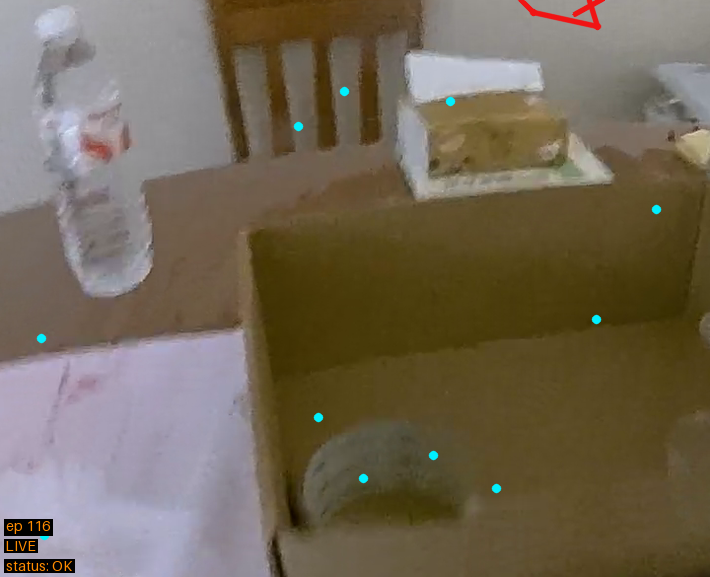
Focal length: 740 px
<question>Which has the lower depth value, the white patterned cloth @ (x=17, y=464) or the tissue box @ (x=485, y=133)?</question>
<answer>The white patterned cloth</answer>
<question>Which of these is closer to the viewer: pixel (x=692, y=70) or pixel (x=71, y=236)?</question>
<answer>Pixel (x=71, y=236)</answer>
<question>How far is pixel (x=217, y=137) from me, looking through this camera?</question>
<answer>139 centimetres</answer>
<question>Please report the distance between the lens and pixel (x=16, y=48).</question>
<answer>122 centimetres</answer>
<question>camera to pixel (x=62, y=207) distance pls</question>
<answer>52 centimetres</answer>
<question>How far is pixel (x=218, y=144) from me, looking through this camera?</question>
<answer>140 centimetres</answer>
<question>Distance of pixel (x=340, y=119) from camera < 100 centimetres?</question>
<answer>No</answer>
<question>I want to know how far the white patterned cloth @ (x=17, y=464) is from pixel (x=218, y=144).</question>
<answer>108 centimetres</answer>
